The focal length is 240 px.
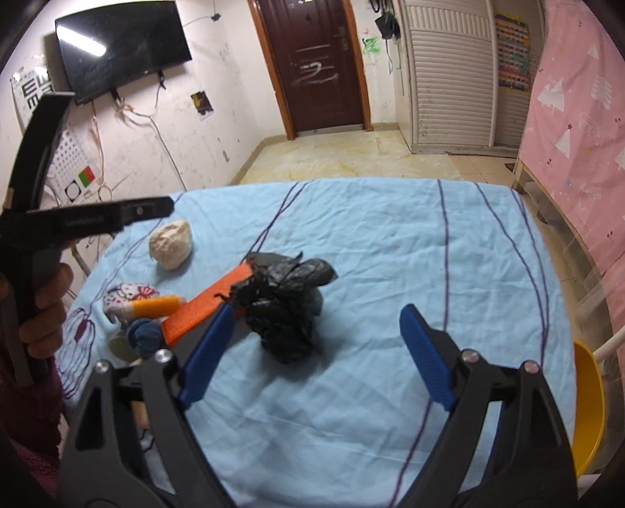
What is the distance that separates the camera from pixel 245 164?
207.3 centimetres

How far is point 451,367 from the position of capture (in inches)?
2.53

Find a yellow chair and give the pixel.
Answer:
(590, 403)

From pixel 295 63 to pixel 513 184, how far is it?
2.164m

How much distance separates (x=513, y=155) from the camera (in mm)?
1501

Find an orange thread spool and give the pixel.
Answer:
(154,307)

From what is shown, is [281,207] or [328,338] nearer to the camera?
[328,338]

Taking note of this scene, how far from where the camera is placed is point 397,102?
188.3 cm

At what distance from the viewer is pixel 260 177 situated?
6.425 feet

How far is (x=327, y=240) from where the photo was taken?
20.9cm

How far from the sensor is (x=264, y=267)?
146 millimetres

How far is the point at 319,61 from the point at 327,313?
8.078 feet

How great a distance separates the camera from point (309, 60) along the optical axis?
181.3 centimetres

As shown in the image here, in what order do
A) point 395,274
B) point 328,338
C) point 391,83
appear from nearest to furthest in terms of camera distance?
point 328,338 → point 395,274 → point 391,83

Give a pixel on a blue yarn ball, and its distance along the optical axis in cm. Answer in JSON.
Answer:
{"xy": [145, 334], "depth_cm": 13.4}

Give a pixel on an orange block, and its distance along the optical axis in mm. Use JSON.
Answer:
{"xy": [207, 305], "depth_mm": 156}

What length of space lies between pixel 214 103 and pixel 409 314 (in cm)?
205.9

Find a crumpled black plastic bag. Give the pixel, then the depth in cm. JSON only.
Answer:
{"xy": [287, 303], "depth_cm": 13.3}

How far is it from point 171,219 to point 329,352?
0.288 metres

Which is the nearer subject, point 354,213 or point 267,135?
point 354,213

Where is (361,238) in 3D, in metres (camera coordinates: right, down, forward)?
(0.038, -0.007, 0.201)

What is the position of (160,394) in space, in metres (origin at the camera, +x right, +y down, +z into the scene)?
(-0.046, 0.043, 0.049)
